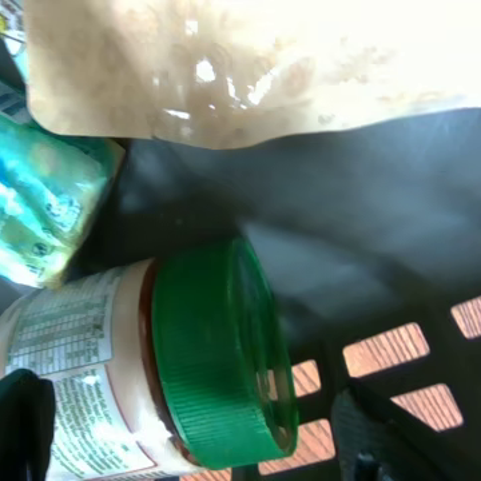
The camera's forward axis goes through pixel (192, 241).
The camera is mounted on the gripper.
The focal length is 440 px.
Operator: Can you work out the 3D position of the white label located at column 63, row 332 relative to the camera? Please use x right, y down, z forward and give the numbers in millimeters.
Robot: (-36, 25, 121)
